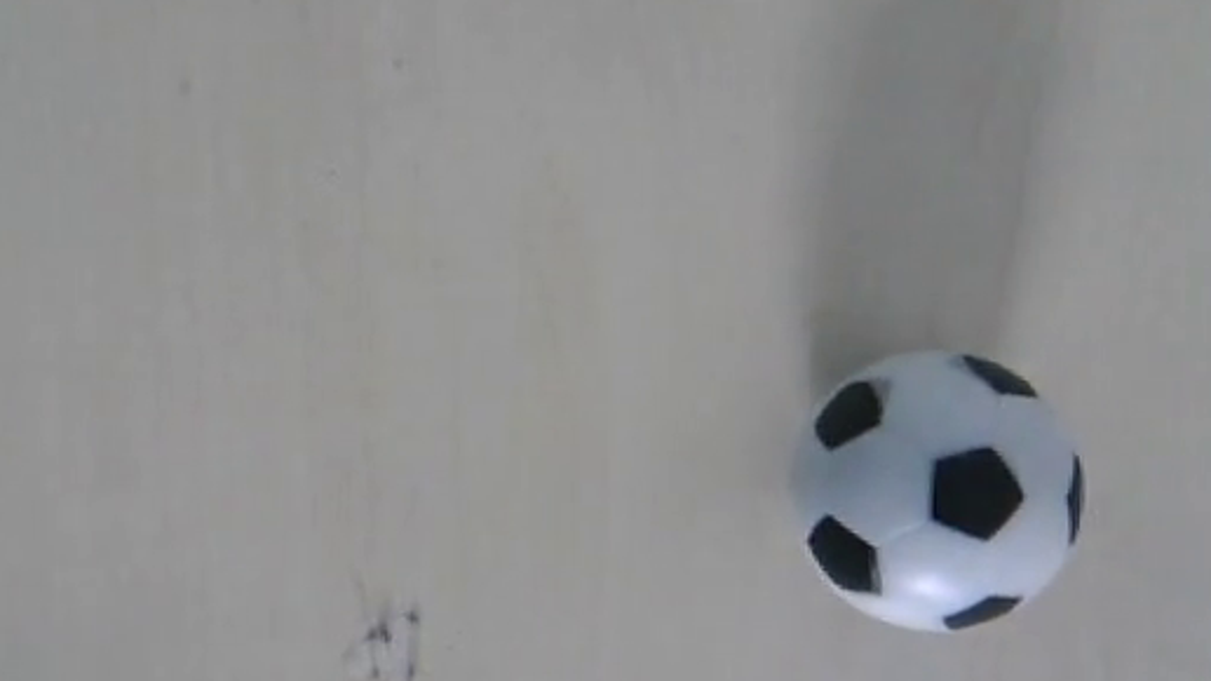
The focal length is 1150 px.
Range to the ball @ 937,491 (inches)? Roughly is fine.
About 5 inches

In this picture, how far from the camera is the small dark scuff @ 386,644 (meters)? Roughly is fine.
About 0.17 meters

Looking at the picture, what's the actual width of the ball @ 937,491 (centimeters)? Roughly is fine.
About 3 centimeters

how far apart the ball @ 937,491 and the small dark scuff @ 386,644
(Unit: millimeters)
About 81 millimeters

